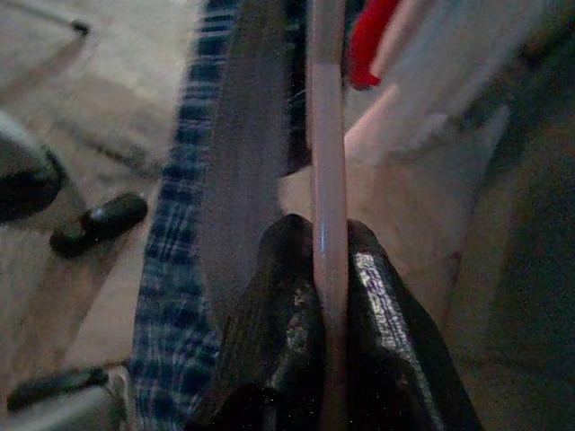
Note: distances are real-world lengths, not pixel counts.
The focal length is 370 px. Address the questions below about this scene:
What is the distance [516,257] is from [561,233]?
0.07 meters

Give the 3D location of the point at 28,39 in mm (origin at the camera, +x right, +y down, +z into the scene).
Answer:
(-592, -391, 832)

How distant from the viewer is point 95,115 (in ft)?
2.59

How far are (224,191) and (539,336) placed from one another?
0.45m

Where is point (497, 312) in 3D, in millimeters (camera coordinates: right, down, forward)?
(286, 139, 491)

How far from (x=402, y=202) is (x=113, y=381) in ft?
2.19

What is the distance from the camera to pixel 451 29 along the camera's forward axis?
0.46m

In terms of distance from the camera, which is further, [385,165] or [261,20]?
[385,165]

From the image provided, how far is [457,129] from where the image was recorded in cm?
89.7

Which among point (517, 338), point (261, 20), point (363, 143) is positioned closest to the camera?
point (261, 20)

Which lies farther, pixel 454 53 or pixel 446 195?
pixel 446 195

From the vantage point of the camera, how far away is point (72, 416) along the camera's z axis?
1.078 feet

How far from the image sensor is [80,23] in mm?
831

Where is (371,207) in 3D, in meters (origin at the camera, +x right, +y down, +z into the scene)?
(0.192, -0.007, 0.829)

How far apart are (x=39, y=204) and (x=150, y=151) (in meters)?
0.40

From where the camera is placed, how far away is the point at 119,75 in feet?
2.70

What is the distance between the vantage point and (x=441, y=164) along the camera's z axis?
872mm

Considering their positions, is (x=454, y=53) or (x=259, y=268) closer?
(x=259, y=268)

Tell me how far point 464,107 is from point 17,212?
3.049 ft

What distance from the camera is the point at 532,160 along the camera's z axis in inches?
21.38

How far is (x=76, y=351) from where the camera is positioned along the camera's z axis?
2.153 feet

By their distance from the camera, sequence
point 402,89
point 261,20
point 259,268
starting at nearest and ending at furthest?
1. point 259,268
2. point 261,20
3. point 402,89

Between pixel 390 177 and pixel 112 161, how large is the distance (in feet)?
2.02
